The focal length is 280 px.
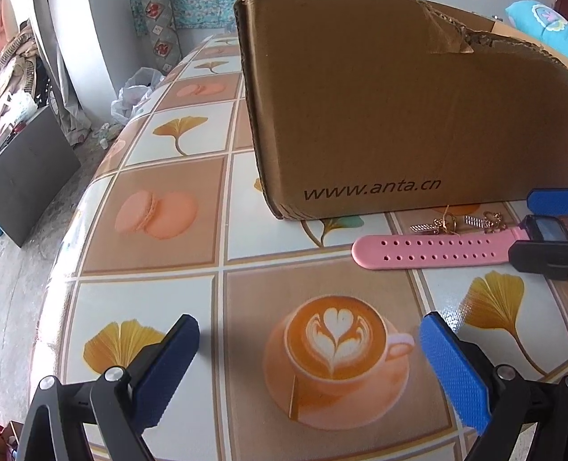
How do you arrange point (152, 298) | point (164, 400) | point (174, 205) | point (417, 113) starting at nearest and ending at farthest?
1. point (164, 400)
2. point (417, 113)
3. point (152, 298)
4. point (174, 205)

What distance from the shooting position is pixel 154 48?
53.46 inches

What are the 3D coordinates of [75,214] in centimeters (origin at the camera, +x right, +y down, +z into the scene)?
(-16.9, -1.4, 17.5)

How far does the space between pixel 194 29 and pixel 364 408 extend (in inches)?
83.77

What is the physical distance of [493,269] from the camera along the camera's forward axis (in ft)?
0.394

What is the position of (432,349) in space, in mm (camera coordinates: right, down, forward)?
(56, 46, 87)

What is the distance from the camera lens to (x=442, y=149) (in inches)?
4.41

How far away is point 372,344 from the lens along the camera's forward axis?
0.348 feet

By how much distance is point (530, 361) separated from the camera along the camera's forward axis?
0.084m

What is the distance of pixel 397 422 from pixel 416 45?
0.144m

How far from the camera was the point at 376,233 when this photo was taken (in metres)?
0.142

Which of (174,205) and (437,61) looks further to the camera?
(174,205)

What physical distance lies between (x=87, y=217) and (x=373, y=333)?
0.670 feet

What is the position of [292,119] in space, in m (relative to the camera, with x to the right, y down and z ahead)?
(0.002, -0.043, 0.099)

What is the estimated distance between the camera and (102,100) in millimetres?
1236

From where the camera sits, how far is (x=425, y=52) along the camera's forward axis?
74 millimetres

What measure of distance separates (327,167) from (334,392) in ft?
0.316

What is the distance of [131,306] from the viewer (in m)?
0.124

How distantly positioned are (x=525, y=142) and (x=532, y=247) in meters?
0.064

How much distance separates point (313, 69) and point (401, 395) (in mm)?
129

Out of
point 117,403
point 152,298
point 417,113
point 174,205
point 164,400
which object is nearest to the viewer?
point 117,403

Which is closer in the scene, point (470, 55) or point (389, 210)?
point (470, 55)

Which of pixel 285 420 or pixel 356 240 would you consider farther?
pixel 356 240
